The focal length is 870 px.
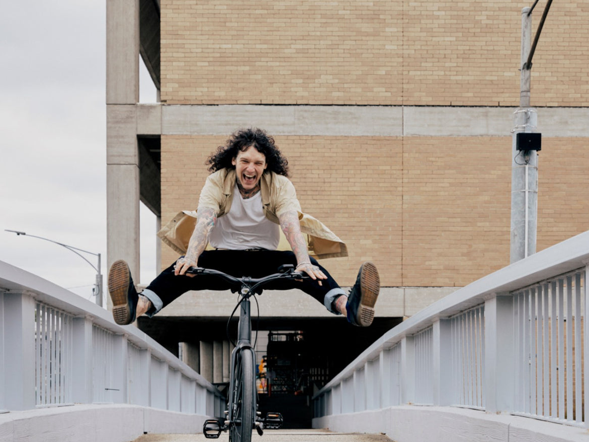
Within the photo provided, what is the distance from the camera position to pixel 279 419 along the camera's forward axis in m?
5.37

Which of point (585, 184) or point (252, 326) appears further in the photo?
point (585, 184)

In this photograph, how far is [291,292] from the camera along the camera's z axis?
23.0 m

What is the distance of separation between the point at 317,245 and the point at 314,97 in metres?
16.5

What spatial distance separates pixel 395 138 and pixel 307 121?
2351 millimetres

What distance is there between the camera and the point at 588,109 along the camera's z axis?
23.0 metres

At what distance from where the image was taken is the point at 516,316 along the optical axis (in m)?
5.82

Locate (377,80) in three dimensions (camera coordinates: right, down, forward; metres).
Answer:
(2.16, -3.67, 22.83)

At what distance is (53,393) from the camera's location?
706 centimetres

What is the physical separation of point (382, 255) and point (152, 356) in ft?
33.5

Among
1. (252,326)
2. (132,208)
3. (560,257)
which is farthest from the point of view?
(132,208)

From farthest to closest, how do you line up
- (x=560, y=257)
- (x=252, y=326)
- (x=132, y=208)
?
(x=132, y=208) → (x=252, y=326) → (x=560, y=257)

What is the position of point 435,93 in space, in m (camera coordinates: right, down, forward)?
(3.70, -3.32, 22.88)

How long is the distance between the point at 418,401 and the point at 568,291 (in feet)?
15.3

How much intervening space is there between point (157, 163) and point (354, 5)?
881 centimetres

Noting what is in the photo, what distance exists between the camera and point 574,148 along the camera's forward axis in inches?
902

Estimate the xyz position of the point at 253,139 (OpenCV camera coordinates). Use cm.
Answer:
(-27, -53, 571)

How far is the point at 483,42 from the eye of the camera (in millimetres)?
22976

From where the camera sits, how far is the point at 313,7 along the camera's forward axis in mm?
22910

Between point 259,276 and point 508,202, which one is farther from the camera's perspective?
point 508,202

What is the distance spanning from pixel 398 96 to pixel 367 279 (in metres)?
17.9

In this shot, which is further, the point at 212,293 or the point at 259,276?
the point at 212,293

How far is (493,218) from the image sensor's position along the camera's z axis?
22753 millimetres
